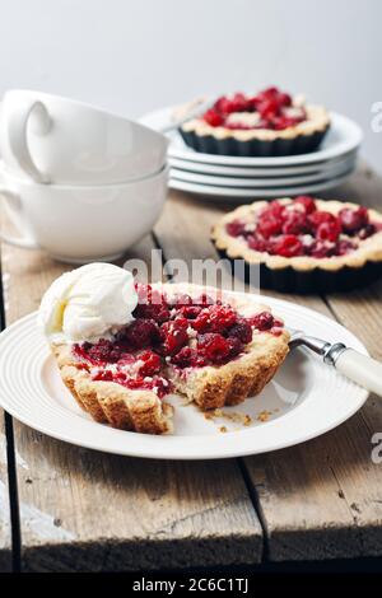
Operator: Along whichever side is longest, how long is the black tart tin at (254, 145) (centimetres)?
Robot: around 9.5 cm
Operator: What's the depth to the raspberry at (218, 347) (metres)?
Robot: around 0.679 m
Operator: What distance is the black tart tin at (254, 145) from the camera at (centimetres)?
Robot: around 99.8 cm
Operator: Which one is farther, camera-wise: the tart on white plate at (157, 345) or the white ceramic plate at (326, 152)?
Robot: the white ceramic plate
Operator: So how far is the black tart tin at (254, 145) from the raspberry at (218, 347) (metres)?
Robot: around 0.346 m
